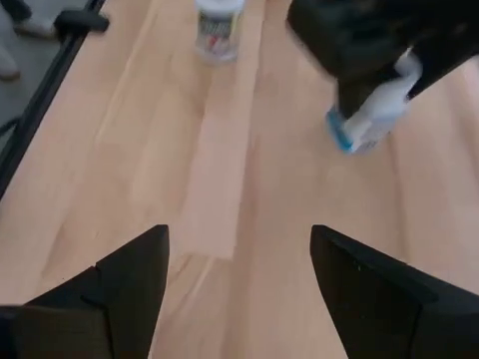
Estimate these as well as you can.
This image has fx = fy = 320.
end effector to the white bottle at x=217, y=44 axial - 259mm
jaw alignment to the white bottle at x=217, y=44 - left: 8mm / up: 71mm
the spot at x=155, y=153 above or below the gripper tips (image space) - above
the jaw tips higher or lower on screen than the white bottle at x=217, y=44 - lower
